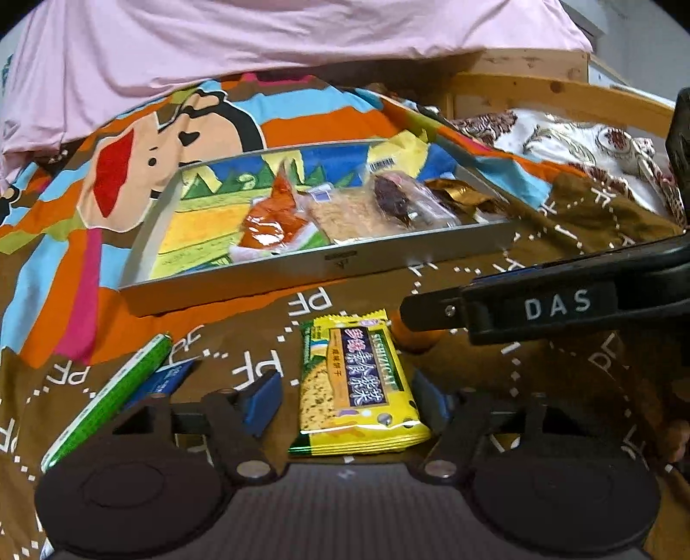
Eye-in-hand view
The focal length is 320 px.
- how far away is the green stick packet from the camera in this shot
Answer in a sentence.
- From where the picture was taken, the green stick packet is about 145 mm away.
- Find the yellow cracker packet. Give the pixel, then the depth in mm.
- column 358, row 383, 146 mm
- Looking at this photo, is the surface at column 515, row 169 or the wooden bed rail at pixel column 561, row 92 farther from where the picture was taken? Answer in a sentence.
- In this photo, of the surface at column 515, row 169 and the wooden bed rail at pixel column 561, row 92, the more distant one is the wooden bed rail at pixel column 561, row 92.
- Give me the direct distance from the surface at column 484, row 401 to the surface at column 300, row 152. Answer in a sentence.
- The actual distance between the surface at column 484, row 401 and the surface at column 300, row 152 is close to 408 mm.
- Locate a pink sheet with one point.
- column 259, row 56
